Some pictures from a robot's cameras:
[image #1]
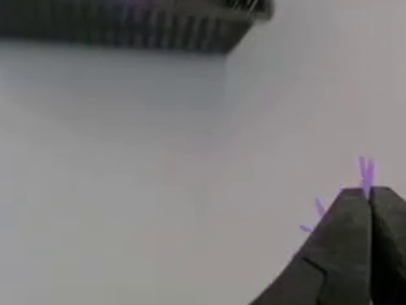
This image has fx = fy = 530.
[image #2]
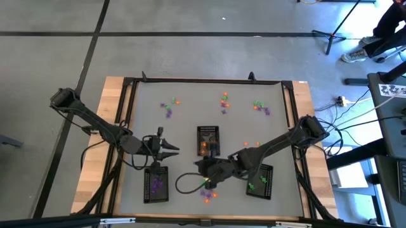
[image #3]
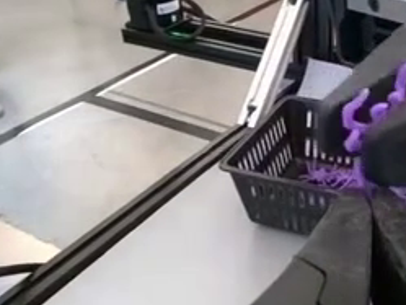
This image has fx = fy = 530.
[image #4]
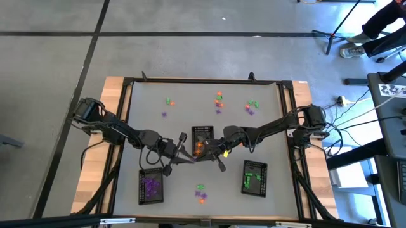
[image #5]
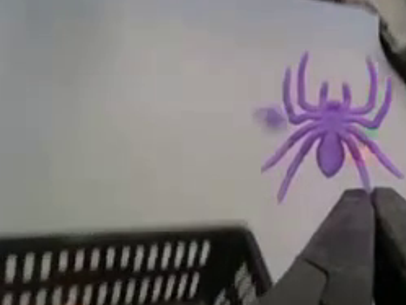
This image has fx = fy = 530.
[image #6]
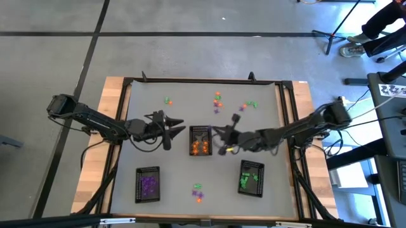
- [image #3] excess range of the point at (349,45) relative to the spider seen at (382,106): 10.2 cm
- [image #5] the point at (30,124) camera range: 37.0 cm
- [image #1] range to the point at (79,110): 28.2 cm
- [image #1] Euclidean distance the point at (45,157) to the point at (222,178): 8.3 cm
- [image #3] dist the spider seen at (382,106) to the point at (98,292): 27.3 cm
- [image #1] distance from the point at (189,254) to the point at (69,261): 5.2 cm
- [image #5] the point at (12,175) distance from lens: 33.7 cm
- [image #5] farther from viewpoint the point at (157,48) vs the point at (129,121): the point at (157,48)
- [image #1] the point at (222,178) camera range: 27.2 cm
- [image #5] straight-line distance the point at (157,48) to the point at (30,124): 14.9 cm
